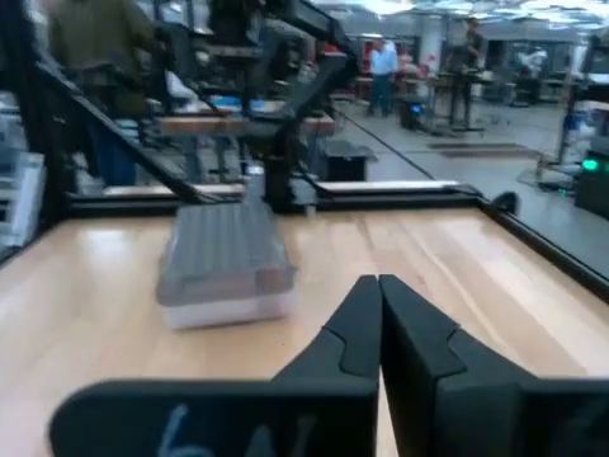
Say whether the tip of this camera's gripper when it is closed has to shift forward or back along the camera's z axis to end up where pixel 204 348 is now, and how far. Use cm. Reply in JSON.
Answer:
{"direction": "forward", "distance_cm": 27.6}

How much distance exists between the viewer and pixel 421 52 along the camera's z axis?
470.4 centimetres

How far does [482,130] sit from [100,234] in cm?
506.2

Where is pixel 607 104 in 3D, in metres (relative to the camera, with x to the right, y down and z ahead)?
(2.082, -0.855, 2.595)

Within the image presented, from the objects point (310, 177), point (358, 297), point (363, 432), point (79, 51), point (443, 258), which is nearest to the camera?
point (363, 432)

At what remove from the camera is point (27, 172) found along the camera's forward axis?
66.9 cm

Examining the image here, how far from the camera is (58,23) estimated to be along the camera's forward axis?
221.8 centimetres

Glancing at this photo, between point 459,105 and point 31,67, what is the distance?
16.338 feet

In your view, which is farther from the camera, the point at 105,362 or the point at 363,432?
the point at 105,362

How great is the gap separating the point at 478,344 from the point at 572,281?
0.509m

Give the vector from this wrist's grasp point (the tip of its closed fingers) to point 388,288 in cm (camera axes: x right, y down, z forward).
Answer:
(-0.2, -0.5, -1.3)

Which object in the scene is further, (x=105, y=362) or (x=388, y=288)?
(x=105, y=362)

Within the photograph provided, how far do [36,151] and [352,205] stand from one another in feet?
1.681

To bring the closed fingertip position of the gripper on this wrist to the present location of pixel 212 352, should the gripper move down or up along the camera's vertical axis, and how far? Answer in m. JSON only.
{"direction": "down", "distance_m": 0.092}

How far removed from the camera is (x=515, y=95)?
4737mm

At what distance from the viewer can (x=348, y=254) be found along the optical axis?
1.845ft

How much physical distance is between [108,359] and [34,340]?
85 millimetres

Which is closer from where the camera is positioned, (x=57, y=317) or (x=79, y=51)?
(x=57, y=317)

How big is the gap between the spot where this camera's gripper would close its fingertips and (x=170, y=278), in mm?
317

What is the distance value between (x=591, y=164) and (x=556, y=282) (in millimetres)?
3165

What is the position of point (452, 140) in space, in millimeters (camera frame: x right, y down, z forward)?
(1721, -1027, 4603)

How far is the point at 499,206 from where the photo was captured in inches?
26.73

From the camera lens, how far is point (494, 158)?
4.025 meters

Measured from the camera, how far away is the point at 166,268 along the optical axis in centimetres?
40.4

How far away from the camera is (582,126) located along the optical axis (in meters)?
3.390

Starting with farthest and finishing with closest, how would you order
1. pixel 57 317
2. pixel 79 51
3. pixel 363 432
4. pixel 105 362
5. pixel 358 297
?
1. pixel 79 51
2. pixel 57 317
3. pixel 105 362
4. pixel 358 297
5. pixel 363 432

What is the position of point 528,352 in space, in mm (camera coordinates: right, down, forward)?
(206, 114, 355)
